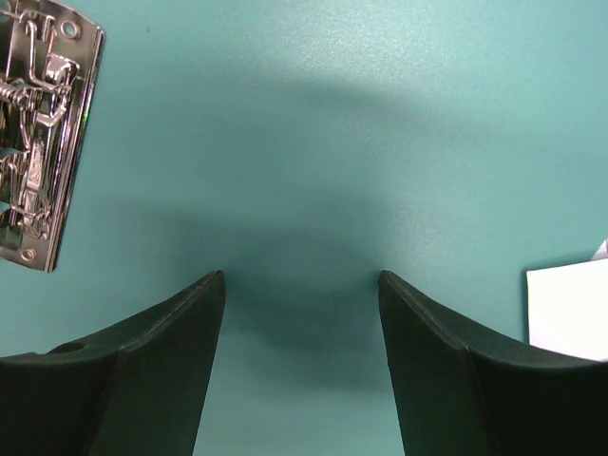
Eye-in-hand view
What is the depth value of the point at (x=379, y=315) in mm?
around 158 mm
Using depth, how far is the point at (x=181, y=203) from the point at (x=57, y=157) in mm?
around 46 mm
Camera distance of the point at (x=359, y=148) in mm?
around 135 mm
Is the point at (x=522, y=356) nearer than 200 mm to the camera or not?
yep
